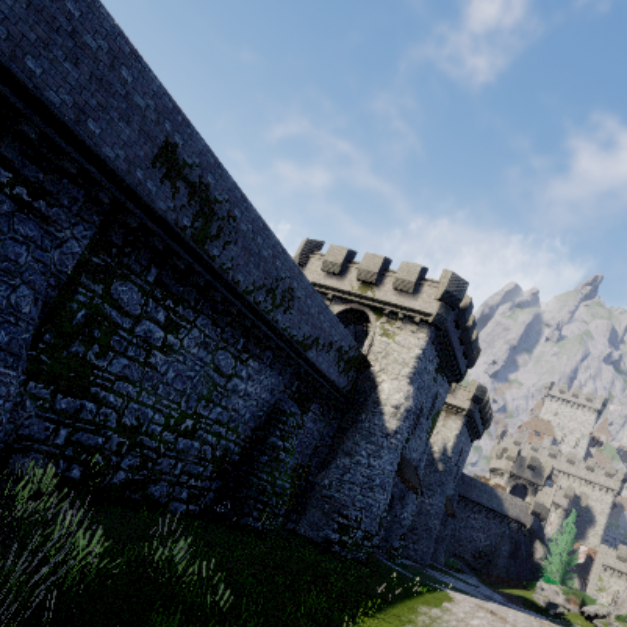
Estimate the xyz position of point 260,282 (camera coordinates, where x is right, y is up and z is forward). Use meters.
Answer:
(-1.80, 0.99, 18.51)

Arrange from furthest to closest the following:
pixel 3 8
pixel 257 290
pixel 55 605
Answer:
pixel 257 290
pixel 3 8
pixel 55 605

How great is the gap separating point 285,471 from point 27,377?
11.5 metres

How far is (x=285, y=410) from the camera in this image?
22.0 meters

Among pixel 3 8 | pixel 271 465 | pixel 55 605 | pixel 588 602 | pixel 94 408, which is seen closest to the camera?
pixel 55 605

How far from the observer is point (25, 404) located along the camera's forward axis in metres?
12.7

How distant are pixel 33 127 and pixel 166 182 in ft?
11.1

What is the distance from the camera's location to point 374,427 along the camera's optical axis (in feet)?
88.3

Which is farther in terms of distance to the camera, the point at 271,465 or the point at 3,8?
the point at 271,465

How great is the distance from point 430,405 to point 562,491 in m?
54.0

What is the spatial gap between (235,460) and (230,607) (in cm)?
1086

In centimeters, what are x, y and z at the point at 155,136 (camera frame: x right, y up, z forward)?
(-383, 426, 1369)

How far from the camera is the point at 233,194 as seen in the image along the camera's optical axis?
16.4 metres

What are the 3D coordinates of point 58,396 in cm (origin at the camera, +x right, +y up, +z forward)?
(-644, -222, 1341)

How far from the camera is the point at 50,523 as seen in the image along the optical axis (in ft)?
32.6

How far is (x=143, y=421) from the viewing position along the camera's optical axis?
628 inches

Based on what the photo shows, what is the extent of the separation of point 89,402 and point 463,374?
94.3 ft

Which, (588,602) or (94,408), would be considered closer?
(94,408)

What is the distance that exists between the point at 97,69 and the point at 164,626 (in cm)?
1123

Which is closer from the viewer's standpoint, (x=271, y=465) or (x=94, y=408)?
(x=94, y=408)

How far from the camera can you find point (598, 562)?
63.9 meters

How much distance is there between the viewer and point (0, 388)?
10.6 m

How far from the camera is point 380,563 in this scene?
2706 cm
